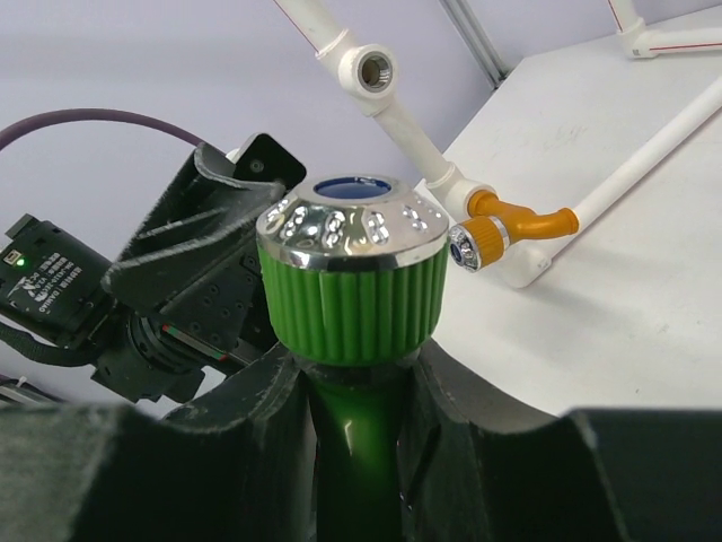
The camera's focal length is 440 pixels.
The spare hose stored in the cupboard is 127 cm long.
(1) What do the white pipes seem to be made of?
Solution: They seem to be made of plastic.
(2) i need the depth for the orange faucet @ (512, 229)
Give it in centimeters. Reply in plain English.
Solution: Roughly 32.4cm from the viewpoint.
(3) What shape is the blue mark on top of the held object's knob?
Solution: Round, like a disc
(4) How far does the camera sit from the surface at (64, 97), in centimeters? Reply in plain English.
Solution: Roughly 62.7cm.
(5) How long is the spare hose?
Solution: The spare hose is 127 cm long.
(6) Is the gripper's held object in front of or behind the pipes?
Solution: Front
